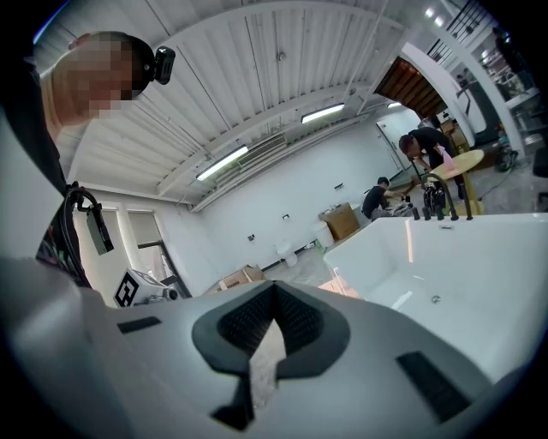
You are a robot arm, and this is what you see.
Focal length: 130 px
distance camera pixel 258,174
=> 348.5 cm.
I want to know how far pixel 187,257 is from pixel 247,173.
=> 233.1 cm.
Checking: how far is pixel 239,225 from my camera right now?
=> 353.6 cm.
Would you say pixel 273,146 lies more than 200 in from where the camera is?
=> No.
